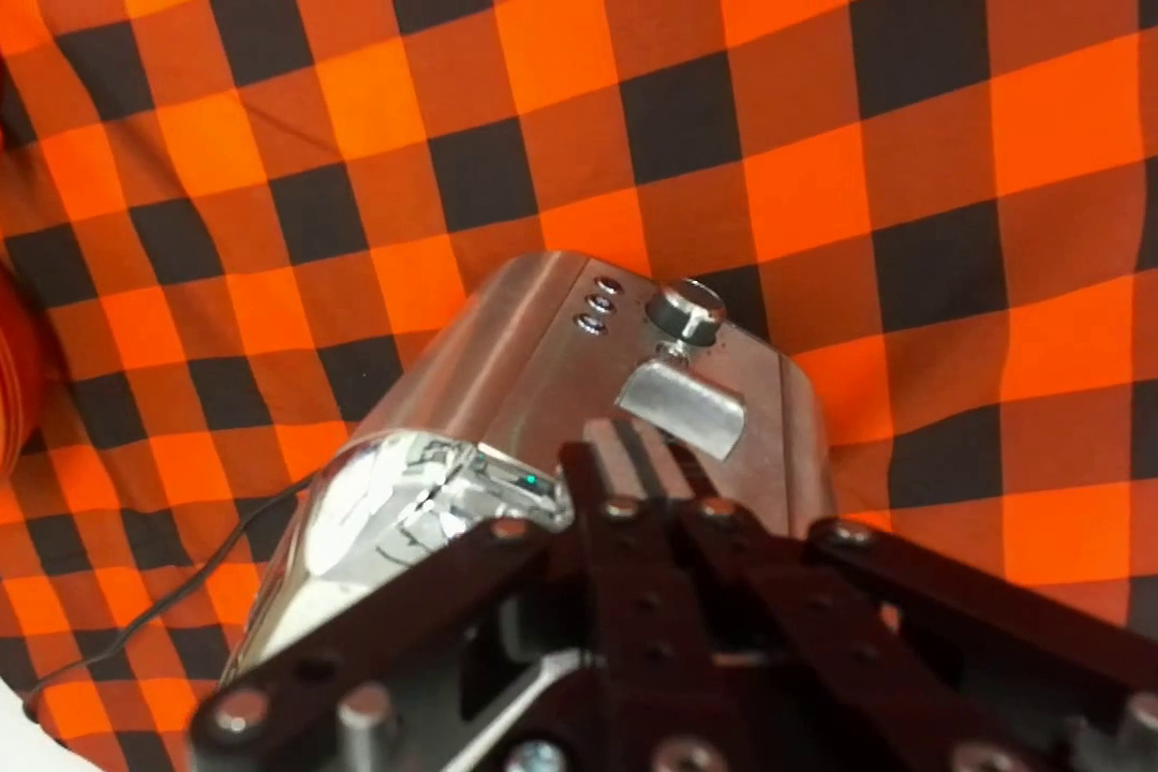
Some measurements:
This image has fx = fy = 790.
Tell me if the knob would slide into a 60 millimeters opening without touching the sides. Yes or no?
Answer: yes
